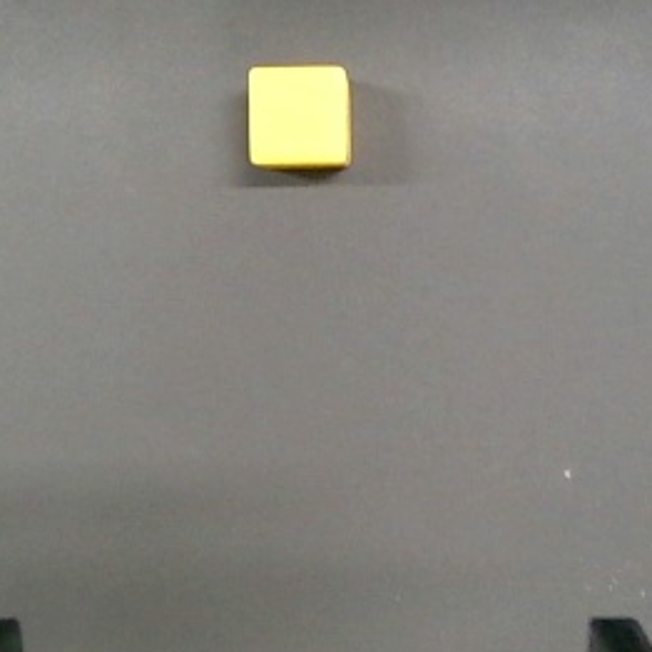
(1) Teleop here, how wide is the yellow block so I can set the jaws? Answer in a sentence.
Solution: The true width of the yellow block is 0.051 m.
